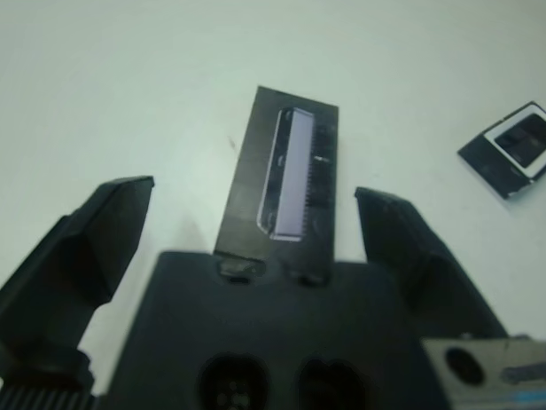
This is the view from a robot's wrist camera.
Work out whether the spot at 118,167 or the spot at 97,227 is the more distant one.
=> The spot at 118,167
How far off is the spot at 451,85 from whoever took this picture?
=> Roughly 26.2 cm
Would you say the lid at 287,170 or the spot at 331,116 is farther from the camera?
=> The spot at 331,116
Depth of the spot at 280,44 from the viewer?
=> Roughly 23.4 cm
Which one is closer up, the spot at 512,114 or the spot at 332,157?
=> The spot at 332,157
How much distance lies between the lid at 287,170 and the spot at 118,167, point to point?
=> Roughly 9.6 cm
How far is it from the spot at 512,114 over to the spot at 451,85?
=> Roughly 6.2 cm
